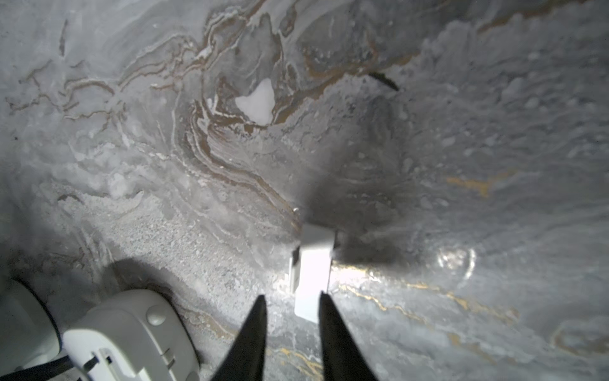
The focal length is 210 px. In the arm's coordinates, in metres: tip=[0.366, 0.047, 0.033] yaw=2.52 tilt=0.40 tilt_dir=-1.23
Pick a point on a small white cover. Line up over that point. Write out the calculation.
Small white cover: at (312, 263)
Where the gripper would land: (311, 274)
Offset right in the picture ≈ 0.000 m
Offset up in the picture ≈ 0.006 m
Picture right, in the arm's axes = (cos(yaw), sin(yaw)) = (cos(2.52), sin(2.52)) = (-0.813, 0.582)
Picture up, in the arm's axes = (-sin(yaw), cos(yaw)) = (-0.582, -0.813)
Move = offset right × picture right + offset up × picture up = 0.000 × (-0.813, 0.582) + 0.006 × (-0.582, -0.813) = (-0.003, -0.005) m
Goal = tip + move = (0.366, 0.047) + (-0.003, -0.005) = (0.363, 0.042) m
Distance to move = √((-0.003)² + (-0.005)²) = 0.006 m
Lined up already (within 0.02 m)? 0.006 < 0.02, so yes
